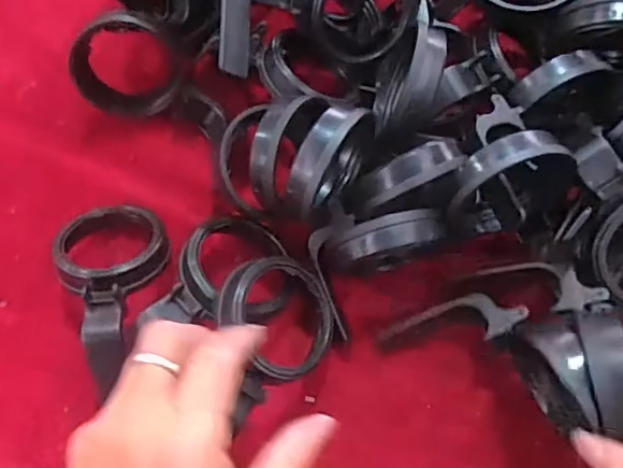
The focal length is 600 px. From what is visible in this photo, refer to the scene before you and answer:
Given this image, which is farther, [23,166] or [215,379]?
[23,166]

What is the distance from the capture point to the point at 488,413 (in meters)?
0.364

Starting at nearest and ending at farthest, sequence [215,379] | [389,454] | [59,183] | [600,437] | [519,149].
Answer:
[215,379], [600,437], [519,149], [389,454], [59,183]

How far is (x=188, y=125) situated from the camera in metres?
0.415

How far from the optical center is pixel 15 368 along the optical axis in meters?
0.375

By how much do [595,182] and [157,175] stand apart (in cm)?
27.6

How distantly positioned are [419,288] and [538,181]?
9.6 centimetres

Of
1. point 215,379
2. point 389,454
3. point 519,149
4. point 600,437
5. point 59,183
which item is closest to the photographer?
point 215,379

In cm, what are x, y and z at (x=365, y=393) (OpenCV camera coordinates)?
(3.3, 9.8, 37.0)

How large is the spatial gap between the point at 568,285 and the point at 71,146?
33.2cm

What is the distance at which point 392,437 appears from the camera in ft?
1.197

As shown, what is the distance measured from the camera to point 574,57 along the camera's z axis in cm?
37.3

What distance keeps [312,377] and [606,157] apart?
210 mm

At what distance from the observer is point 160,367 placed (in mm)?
237

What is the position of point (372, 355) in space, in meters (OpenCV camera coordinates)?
(0.037, 0.075, 0.374)

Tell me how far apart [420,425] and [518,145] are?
0.172 metres

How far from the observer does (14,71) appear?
0.441m

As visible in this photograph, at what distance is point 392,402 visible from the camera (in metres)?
0.369

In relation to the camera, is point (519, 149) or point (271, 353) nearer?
point (519, 149)

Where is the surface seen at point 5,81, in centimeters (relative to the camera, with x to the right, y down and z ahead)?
(-22.8, -11.4, 43.8)

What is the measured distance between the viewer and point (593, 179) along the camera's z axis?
348 mm

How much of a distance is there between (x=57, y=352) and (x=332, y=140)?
0.227 metres
